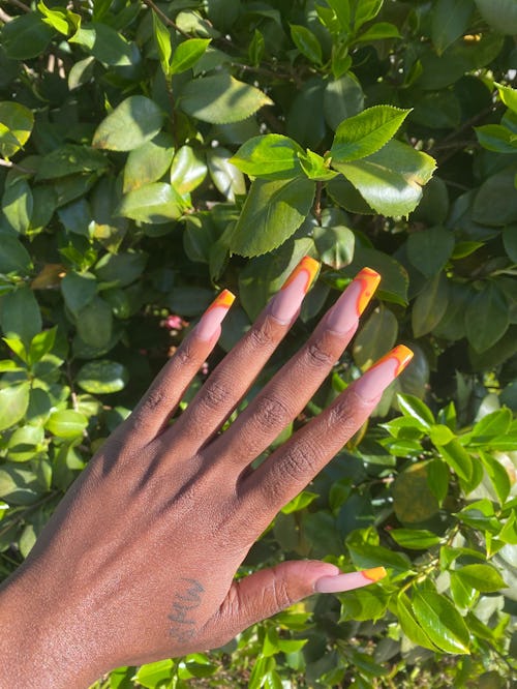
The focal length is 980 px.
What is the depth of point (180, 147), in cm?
54.5
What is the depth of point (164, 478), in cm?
48.6
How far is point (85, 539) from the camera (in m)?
0.483
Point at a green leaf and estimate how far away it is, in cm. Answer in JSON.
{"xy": [390, 178], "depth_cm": 44.1}
